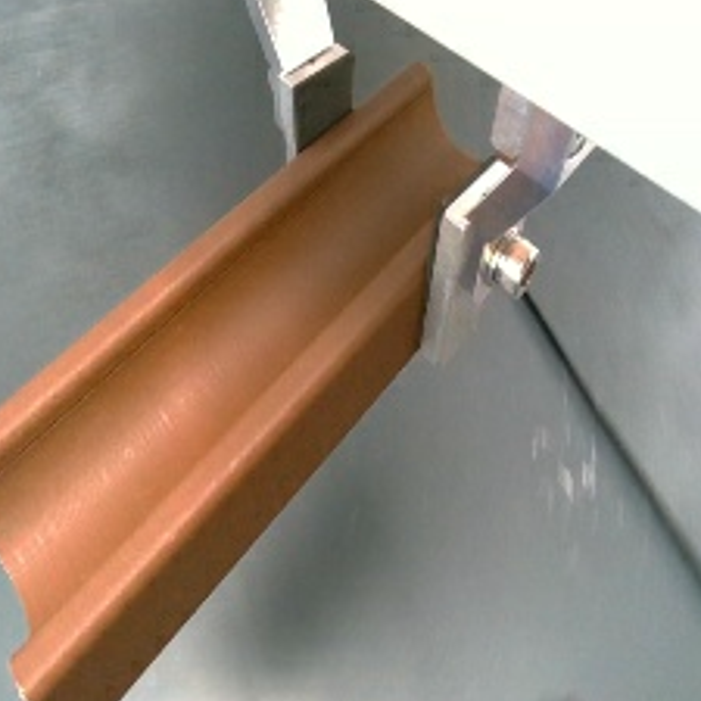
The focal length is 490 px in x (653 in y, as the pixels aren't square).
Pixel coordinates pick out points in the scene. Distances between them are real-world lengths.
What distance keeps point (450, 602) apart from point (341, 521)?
7.2cm

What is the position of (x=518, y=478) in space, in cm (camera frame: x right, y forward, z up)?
(10.8, 31.2, -6.2)

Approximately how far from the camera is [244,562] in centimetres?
28.3

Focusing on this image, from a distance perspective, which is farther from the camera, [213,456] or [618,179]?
[618,179]

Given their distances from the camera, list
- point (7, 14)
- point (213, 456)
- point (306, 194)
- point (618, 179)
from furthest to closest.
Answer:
point (618, 179), point (7, 14), point (306, 194), point (213, 456)

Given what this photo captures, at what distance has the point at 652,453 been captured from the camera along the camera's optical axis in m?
0.31

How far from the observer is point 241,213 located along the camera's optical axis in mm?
131

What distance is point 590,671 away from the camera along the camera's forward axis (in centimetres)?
26.6

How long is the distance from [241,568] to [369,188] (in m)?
0.20

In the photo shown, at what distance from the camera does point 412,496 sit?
0.30 meters

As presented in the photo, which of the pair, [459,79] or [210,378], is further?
[459,79]

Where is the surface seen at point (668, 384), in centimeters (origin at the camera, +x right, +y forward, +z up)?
(20.0, 30.5, -1.6)

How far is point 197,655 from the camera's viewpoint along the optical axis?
258 mm

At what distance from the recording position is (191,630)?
0.26m

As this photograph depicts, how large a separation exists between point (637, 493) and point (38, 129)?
1.280 ft

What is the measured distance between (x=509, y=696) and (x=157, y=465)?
0.23 meters

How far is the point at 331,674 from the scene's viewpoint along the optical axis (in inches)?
10.14

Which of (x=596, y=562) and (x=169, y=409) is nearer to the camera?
(x=169, y=409)

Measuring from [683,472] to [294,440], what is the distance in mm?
286

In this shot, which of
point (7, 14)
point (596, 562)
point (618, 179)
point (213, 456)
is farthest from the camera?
point (618, 179)

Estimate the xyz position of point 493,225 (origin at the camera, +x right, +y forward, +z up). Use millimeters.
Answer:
(33, 114, 22)

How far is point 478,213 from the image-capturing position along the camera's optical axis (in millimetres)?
110

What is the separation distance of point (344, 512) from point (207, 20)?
230mm
